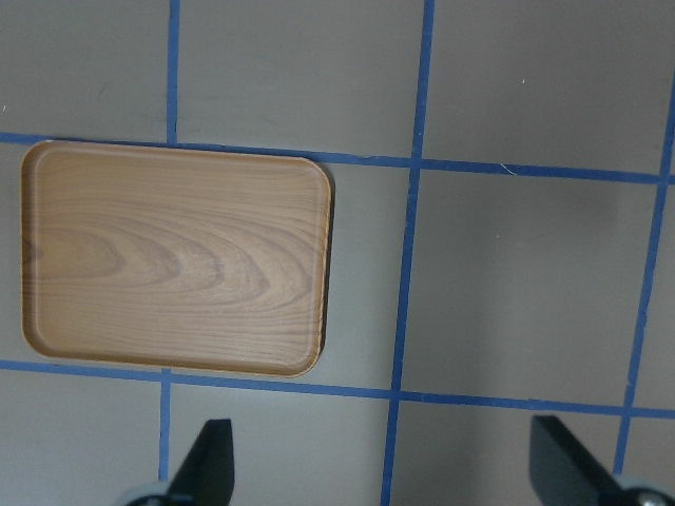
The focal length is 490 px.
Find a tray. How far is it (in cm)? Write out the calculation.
Location: (167, 257)
Endpoints: (23, 246), (326, 269)
Apparent size = √((326 − 23)² + (269 − 246)²) = 304 px
True size ≈ 31.3 cm
Distance = focal length × true size / apparent size = 490 × 31.3 / 304 = 50.5 cm
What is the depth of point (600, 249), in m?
0.491
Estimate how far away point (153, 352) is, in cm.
51.7
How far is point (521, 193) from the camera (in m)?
0.486
